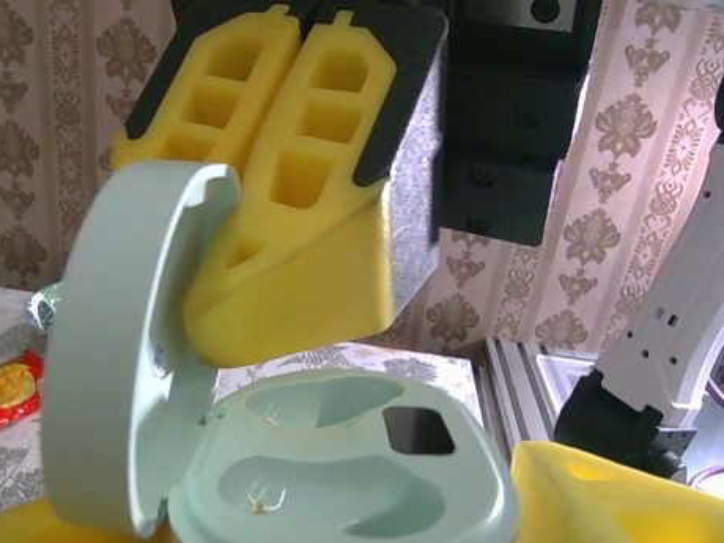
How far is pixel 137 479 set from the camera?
0.062m

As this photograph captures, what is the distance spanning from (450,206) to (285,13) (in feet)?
0.211

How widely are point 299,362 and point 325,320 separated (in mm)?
591

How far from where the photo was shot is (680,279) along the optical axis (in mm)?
412

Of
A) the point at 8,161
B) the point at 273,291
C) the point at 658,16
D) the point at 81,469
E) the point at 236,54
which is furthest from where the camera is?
the point at 8,161

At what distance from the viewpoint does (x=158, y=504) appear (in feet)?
0.216

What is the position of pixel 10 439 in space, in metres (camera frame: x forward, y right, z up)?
(0.520, -0.301, -0.144)

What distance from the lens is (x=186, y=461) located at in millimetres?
72

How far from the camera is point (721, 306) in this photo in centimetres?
39.8

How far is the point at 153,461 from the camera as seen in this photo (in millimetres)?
65

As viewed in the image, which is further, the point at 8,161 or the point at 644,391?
the point at 8,161

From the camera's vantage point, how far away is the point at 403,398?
0.295 ft

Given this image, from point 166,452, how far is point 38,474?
506 mm

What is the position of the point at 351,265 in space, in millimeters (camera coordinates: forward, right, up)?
(99, -2, 1)

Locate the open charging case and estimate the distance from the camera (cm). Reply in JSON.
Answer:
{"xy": [362, 504], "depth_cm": 6.7}

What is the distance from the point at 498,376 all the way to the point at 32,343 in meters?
0.517

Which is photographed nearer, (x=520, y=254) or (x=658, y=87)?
(x=658, y=87)

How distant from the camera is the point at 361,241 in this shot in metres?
0.097
